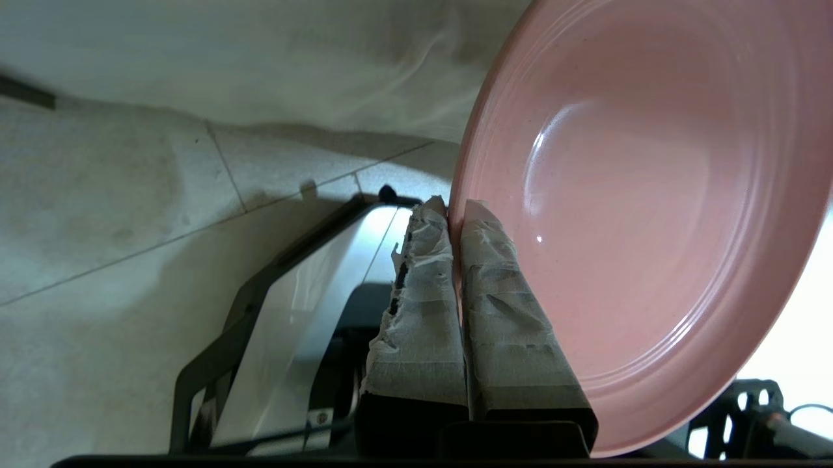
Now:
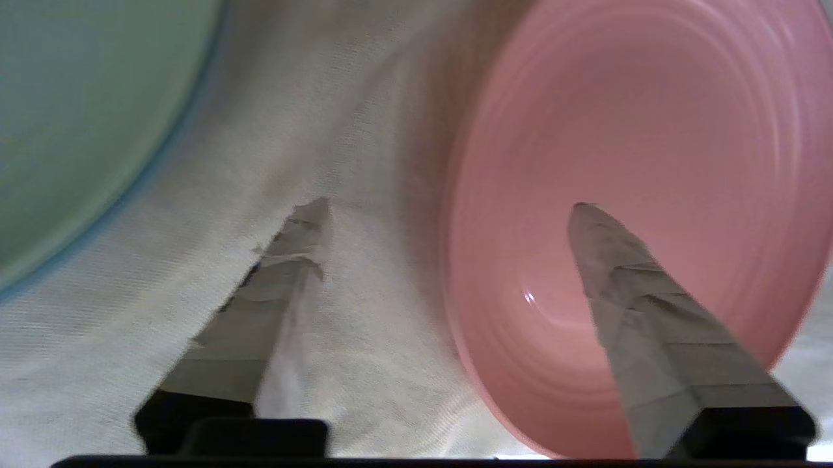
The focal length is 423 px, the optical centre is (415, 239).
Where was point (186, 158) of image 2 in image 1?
out of view
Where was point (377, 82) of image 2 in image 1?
out of view
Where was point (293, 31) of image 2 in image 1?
out of view
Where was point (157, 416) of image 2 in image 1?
on the gripper
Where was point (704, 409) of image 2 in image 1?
on the gripper
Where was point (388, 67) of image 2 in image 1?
out of view
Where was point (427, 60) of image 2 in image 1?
out of view
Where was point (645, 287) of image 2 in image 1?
on the gripper
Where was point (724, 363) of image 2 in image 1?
on the gripper
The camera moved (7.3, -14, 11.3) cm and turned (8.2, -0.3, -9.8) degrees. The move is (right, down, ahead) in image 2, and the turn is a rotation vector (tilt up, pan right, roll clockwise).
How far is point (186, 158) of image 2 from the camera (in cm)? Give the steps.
In image 1: out of view, so can't triangulate
Estimated depth ≈ 10.1 cm
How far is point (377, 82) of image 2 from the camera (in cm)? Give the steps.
In image 1: out of view, so can't triangulate
Estimated depth ≈ 11.4 cm
